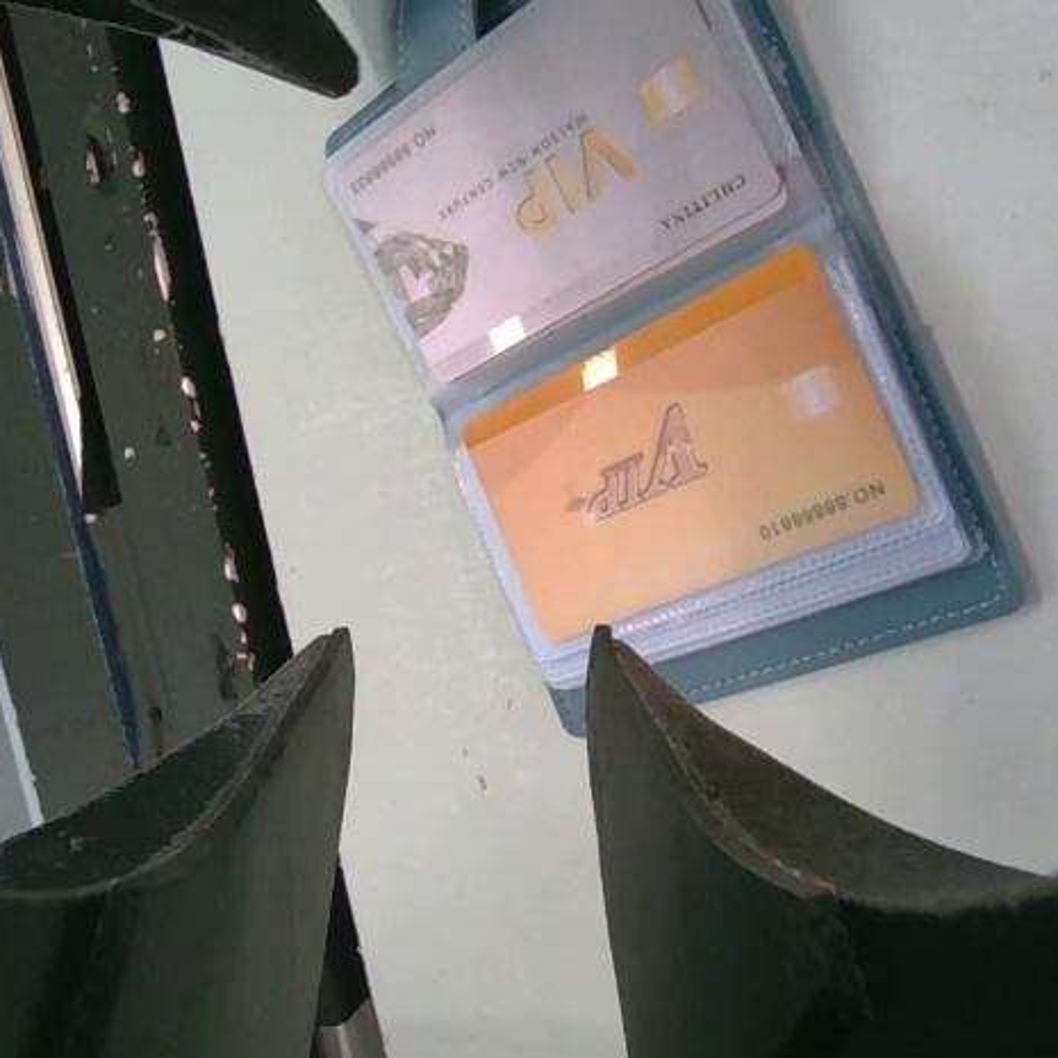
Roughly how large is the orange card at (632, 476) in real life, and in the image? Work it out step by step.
Actual span ≈ 8.4 cm
Edges: (502, 533), (867, 374)
Span in pixels = √((867 - 502)² + (533 - 374)²) = 398 px
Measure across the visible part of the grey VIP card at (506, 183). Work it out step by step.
Actual span ≈ 8.6 cm
Edges: (372, 254), (731, 66)
Span in pixels = √((731 - 372)² + (254 - 66)²) = 405 px
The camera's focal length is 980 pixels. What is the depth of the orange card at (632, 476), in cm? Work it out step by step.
Depth = focal length × actual span / span in pixels = 980 × 8.4 / 398 = 20.7 cm
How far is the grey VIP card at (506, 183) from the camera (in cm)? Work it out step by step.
Depth = focal length × actual span / span in pixels = 980 × 8.6 / 405 = 20.8 cm
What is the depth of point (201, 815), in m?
0.08
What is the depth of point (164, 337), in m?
0.28
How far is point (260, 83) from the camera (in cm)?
25.2
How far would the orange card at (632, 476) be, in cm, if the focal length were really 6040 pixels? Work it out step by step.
Depth = focal length × actual span / span in pixels = 6040 × 8.4 / 398 = 127.5 cm
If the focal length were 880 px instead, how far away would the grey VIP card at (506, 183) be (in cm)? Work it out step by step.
Depth = focal length × actual span / span in pixels = 880 × 8.6 / 405 = 18.7 cm
